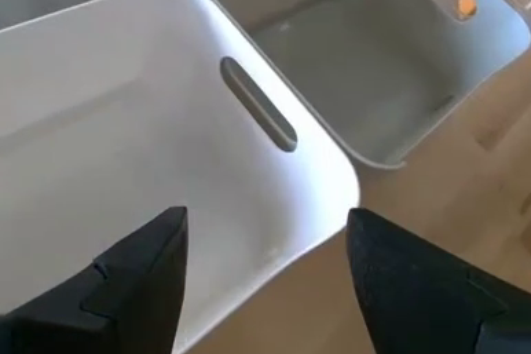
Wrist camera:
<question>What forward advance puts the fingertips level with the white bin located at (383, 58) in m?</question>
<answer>Still 0.254 m.</answer>
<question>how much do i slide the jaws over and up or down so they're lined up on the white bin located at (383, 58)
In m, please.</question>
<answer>Shift it 0.105 m to the right and 0.006 m up.</answer>
